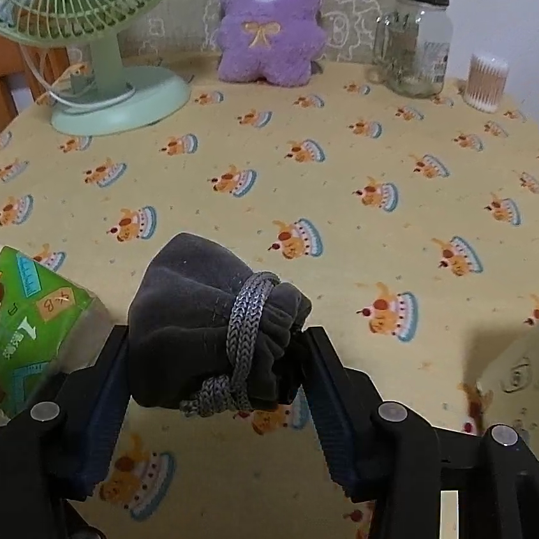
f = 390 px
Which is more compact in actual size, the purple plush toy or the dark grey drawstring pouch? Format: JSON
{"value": "dark grey drawstring pouch"}

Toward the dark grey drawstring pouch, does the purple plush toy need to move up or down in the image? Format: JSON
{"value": "down"}

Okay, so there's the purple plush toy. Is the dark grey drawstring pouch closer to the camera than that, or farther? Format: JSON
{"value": "closer"}

